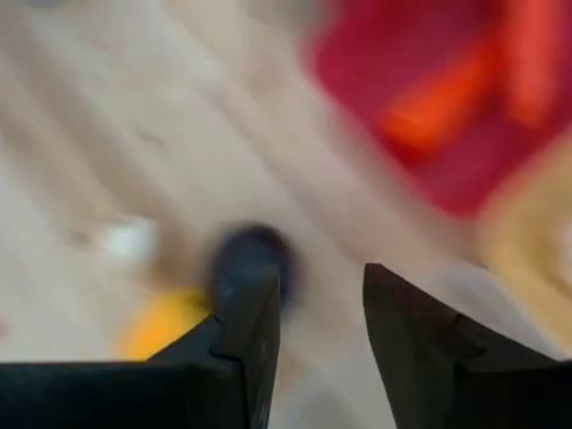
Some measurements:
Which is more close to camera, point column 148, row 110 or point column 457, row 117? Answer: point column 457, row 117
